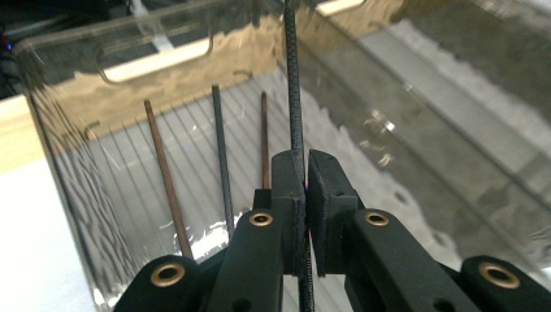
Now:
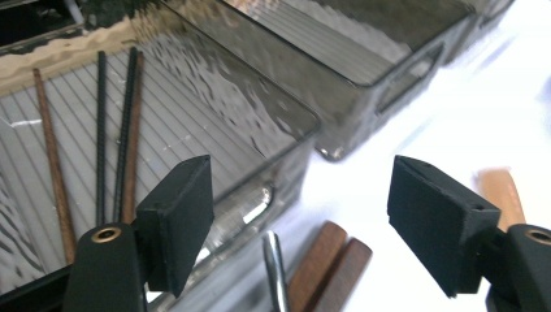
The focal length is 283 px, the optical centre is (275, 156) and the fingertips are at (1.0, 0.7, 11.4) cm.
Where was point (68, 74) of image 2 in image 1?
[180, 108]
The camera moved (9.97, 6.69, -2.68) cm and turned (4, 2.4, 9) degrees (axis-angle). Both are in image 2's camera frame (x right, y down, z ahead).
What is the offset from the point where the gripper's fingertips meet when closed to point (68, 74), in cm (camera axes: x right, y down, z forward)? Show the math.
Same point in image 1: (180, 108)
Lens distortion: small
Corrected for the turn = (180, 108) rotated by (-4, -2.4, -9) degrees = (163, 144)
Parallax in x = 163 - 68 = 95 px
Pixels from centre = 163 - 275 = -112 px
Depth = (focal length * move right - pixels from centre * move ahead) / parallax = (283 * 9.97 - (-112) * (-2.68)) / 95 = (2821.51 - 300.16) / 95 = 2521.35 / 95 = 26.5 cm
Right of the camera ≈ -19.7 cm
Down from the camera ≈ -7.7 cm
From the fingertips = (right, down, depth) - fingertips = (-19.7, -7.7, 26.5) - (1.0, 0.7, 11.4) = (-20.7, -8.4, 15.1) cm
If I closed now, would that point be between the fingertips? no
